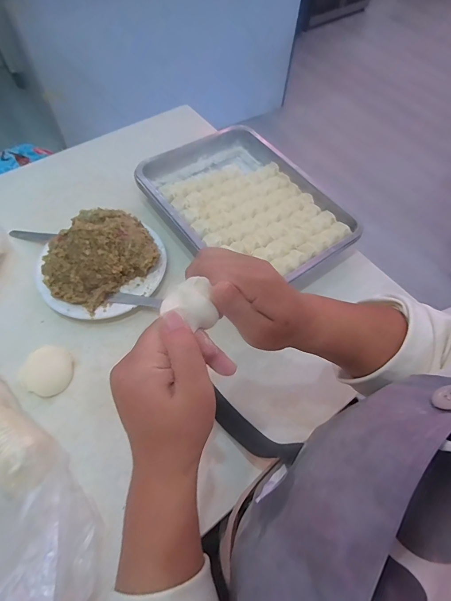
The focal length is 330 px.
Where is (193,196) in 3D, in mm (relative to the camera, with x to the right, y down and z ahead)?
(-62, -202, 638)

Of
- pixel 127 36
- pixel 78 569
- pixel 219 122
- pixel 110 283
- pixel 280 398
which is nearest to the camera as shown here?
pixel 78 569

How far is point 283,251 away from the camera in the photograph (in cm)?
58.7

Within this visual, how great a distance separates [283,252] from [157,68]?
1.644m

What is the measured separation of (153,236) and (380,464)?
0.523m

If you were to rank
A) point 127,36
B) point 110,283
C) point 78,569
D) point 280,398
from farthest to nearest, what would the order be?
point 127,36 > point 110,283 > point 280,398 > point 78,569

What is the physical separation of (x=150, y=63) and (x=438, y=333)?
1.940m

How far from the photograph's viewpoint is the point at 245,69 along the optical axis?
178.4 centimetres

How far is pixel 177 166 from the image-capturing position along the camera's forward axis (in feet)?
2.266

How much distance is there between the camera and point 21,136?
2.118 meters

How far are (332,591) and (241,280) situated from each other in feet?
0.601

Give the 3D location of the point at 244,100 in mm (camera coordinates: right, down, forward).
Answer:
(110, -1172, 1925)

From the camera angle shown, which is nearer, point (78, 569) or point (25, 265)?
point (78, 569)

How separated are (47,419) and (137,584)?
327 millimetres

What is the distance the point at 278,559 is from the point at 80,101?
175.6 centimetres

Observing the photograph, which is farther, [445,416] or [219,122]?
[219,122]

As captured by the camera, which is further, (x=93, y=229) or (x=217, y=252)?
(x=93, y=229)

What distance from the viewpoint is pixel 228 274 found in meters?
0.232

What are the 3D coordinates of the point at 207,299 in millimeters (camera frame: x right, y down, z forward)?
(-12, 0, 226)

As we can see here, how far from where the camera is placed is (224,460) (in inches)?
17.83

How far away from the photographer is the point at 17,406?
18.29 inches

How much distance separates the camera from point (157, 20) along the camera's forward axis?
1533mm

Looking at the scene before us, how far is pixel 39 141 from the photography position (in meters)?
2.217
